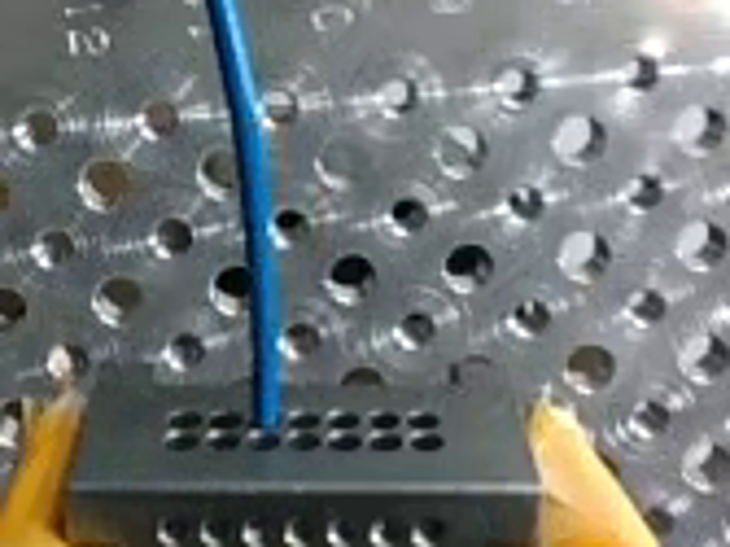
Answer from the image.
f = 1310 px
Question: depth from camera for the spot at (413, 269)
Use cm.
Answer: ~22.6 centimetres

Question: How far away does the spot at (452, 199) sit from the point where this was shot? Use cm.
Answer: ~22.3 centimetres

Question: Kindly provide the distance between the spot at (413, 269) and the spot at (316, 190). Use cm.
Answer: ~2.2 centimetres

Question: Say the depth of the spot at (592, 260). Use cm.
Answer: ~23.0 centimetres

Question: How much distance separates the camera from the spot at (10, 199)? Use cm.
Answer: ~21.6 centimetres

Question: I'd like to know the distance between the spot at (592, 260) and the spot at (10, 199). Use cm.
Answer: ~10.0 centimetres

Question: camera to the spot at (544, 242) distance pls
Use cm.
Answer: ~22.7 centimetres

